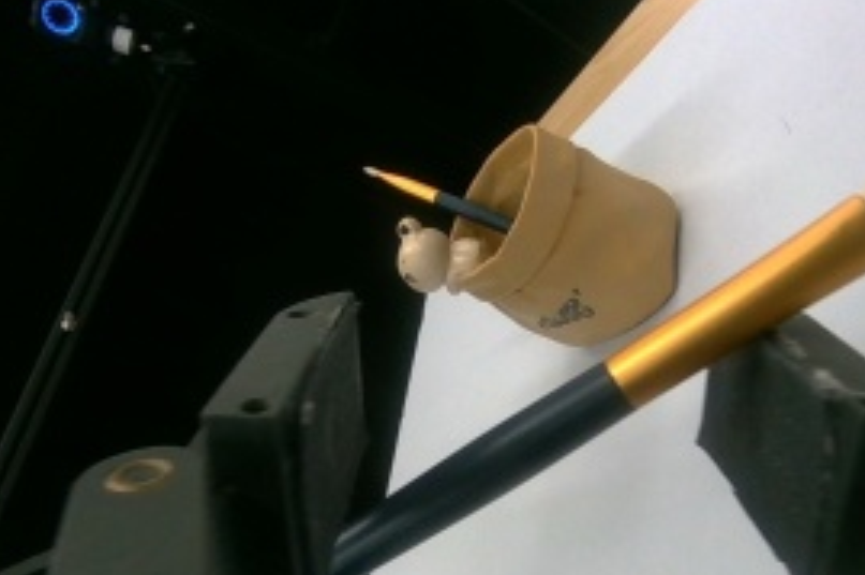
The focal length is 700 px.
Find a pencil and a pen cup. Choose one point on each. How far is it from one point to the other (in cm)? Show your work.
Pencil: pixel (455, 203), depth ≈ 31.7 cm
Pen cup: pixel (573, 274), depth ≈ 27.4 cm
Offset in the image plane ≈ 6.1 cm
Depth offset = 31.7 - 27.4 = 4.3 cm
Total distance = √(offset in the image plane² + depth offset²) = √(6.1² + 4.3²) = 7.5 cm
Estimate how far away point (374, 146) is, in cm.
141.8
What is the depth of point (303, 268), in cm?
132.4
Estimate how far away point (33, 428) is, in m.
1.042
